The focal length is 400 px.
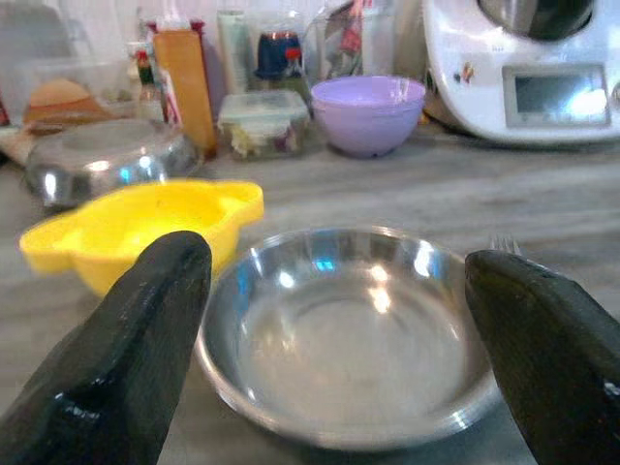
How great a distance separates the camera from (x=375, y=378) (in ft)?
0.654

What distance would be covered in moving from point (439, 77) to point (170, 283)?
0.504 metres

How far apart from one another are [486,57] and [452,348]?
429 millimetres

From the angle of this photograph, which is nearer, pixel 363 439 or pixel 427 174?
pixel 363 439

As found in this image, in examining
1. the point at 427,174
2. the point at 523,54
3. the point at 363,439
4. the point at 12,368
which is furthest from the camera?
the point at 523,54

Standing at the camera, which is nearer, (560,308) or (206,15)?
(560,308)

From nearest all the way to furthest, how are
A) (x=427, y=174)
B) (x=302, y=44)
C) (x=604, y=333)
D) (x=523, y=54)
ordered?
(x=604, y=333) → (x=427, y=174) → (x=523, y=54) → (x=302, y=44)

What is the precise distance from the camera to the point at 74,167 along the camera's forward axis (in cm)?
35.4

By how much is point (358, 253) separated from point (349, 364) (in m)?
0.080

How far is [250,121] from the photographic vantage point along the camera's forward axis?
18.08 inches

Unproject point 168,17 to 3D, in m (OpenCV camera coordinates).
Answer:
(-0.164, -0.241, 0.437)

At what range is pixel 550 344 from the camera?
68 mm

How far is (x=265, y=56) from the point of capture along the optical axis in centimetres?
62.1

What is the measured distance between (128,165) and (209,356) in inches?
9.88

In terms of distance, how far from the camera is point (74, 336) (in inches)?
2.40

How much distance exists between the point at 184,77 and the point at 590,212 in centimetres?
44.0

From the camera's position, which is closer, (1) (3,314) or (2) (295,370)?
(2) (295,370)

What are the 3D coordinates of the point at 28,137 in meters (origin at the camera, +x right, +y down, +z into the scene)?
(-0.351, -0.118, 0.480)

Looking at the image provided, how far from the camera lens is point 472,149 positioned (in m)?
0.497

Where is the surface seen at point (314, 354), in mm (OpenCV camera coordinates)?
(0, 66, 216)

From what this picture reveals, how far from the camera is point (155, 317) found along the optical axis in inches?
2.61

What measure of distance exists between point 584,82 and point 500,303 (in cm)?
52.0

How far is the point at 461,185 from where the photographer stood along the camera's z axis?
15.99 inches
